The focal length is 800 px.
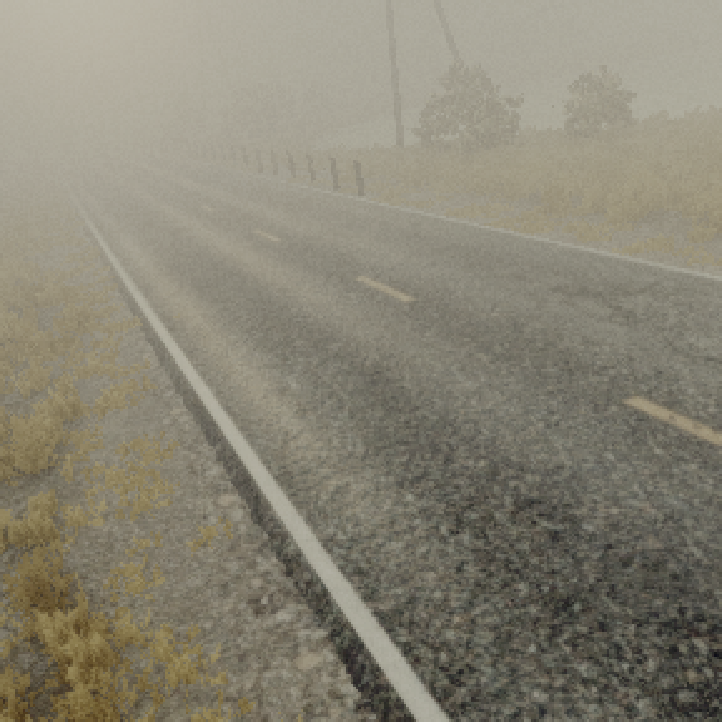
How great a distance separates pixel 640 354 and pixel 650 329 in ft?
2.77

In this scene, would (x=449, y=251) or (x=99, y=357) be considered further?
(x=449, y=251)

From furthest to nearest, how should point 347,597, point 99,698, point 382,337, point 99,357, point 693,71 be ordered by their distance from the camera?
point 693,71, point 99,357, point 382,337, point 347,597, point 99,698

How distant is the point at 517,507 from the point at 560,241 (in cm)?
947

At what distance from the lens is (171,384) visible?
11.9 meters

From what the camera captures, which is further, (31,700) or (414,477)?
(414,477)

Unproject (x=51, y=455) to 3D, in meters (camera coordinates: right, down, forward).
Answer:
(-3.75, 1.16, 9.49)

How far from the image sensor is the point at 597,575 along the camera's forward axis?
569 cm

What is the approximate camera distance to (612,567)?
5.74 meters

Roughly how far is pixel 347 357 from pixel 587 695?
22.2 ft

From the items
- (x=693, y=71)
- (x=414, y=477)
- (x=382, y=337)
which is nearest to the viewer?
(x=414, y=477)

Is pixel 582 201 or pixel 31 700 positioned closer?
pixel 31 700

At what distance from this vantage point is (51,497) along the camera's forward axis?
8.55 meters

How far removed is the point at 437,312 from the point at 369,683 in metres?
7.46

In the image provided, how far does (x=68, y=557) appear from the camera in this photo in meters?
7.62

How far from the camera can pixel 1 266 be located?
21693 mm

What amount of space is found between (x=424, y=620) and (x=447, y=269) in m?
9.40

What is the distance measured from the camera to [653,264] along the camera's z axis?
507 inches

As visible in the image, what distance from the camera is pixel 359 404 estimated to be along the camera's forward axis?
938cm

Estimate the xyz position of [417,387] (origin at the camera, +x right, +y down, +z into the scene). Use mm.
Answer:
(651, 351, 9505)

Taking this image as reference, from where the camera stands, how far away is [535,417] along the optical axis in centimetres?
821
